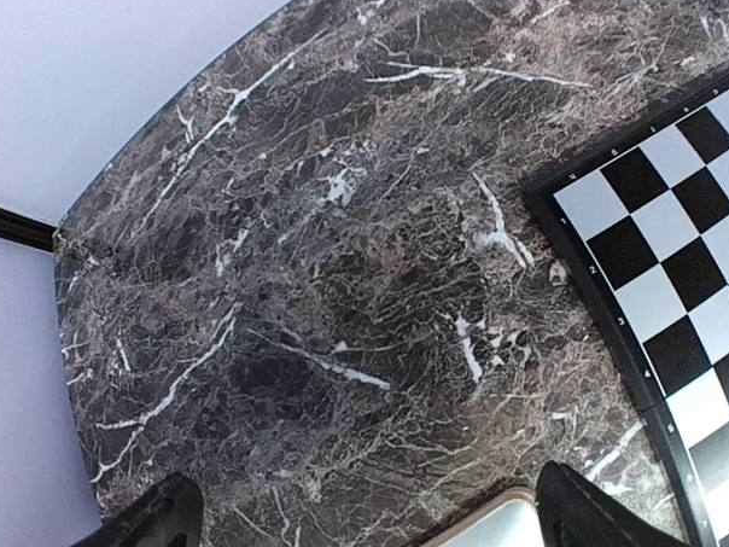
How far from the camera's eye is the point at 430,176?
26.7 cm

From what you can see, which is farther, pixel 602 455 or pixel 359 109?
pixel 359 109

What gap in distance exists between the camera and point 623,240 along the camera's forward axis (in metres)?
0.196

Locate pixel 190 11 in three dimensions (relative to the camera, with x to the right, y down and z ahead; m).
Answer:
(-0.188, -0.284, 0.360)

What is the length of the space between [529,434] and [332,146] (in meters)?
0.240

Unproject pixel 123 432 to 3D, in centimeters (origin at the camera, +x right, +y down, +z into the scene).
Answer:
(-23.4, 15.5, 33.6)

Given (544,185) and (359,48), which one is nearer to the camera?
(544,185)

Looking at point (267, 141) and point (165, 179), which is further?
point (165, 179)

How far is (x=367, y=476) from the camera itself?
0.240m

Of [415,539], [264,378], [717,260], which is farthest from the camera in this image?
[264,378]

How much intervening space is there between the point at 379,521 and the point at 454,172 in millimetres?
229

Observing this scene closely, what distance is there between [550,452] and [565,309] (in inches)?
3.20

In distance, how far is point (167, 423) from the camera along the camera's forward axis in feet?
1.030

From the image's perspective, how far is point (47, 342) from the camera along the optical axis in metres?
0.436

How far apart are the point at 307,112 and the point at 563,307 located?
244mm

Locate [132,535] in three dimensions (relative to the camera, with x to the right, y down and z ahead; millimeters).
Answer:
(-44, 50, 60)

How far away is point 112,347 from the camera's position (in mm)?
365

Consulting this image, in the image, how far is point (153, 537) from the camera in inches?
2.57

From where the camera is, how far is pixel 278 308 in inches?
11.50

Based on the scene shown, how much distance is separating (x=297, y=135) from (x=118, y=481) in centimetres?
37.2

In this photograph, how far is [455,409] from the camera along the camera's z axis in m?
0.229

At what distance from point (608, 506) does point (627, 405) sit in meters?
0.159

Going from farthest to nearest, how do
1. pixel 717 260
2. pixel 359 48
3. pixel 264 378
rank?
pixel 359 48 > pixel 264 378 > pixel 717 260
